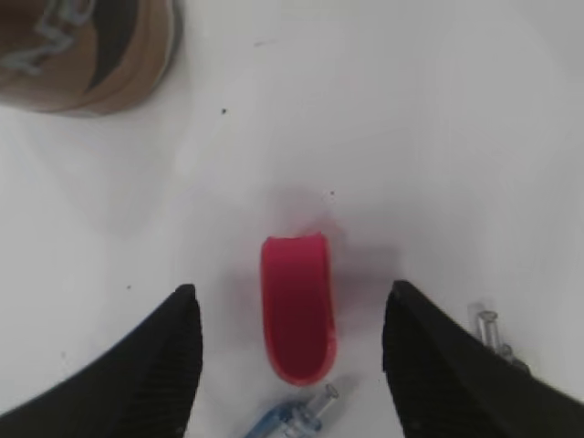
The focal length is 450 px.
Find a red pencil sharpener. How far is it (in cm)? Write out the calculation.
Location: (298, 318)
Endpoints: (291, 238), (304, 385)
Size in pixels = √((304 - 291)² + (385 - 238)²) = 148 px
Physical size ≈ 4.0 cm
Depth = focal length × physical size / size in pixels = 450 × 4.0 / 148 = 12.2 cm
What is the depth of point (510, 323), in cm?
14.9
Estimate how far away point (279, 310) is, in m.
0.121
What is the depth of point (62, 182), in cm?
15.5
